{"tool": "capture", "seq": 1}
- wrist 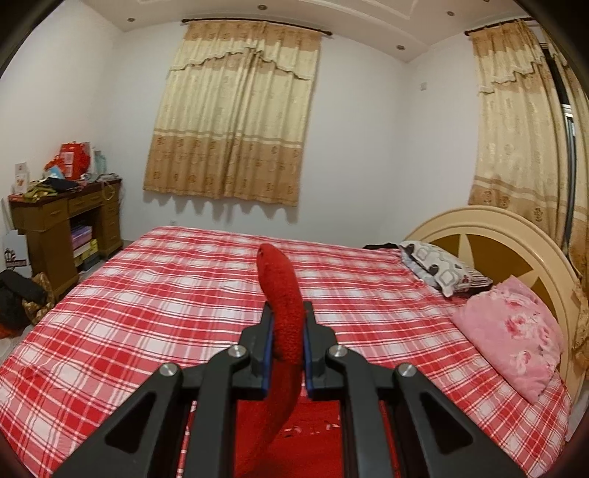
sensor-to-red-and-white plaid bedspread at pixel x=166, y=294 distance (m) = 0.63
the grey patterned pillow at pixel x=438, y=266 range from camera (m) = 1.04
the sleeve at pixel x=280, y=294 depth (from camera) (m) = 0.11
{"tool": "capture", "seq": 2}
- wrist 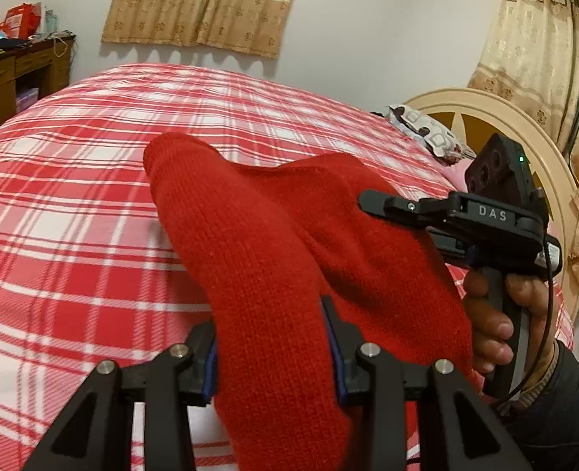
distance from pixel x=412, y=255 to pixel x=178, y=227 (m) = 0.15
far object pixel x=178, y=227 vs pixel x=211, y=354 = pixel x=178, y=227
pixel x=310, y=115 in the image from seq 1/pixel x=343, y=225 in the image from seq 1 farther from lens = pixel x=343, y=225 in the image from seq 1
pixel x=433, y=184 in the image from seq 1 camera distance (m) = 1.51
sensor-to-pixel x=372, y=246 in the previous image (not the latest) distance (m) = 1.98
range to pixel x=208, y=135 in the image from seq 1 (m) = 1.74
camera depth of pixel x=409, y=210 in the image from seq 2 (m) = 0.16
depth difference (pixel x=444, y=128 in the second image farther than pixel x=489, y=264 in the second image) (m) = 0.92
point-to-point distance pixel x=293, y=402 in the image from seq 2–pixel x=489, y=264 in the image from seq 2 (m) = 0.19
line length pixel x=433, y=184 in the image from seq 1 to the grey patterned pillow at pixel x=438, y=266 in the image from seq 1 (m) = 0.87
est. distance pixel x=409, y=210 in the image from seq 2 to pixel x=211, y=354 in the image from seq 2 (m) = 0.15
